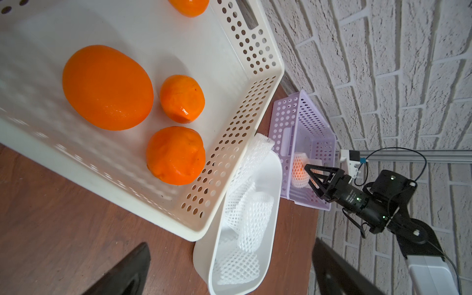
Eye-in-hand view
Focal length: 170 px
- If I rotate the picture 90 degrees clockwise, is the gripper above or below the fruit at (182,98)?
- Below.
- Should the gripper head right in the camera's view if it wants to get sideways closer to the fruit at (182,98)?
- No.
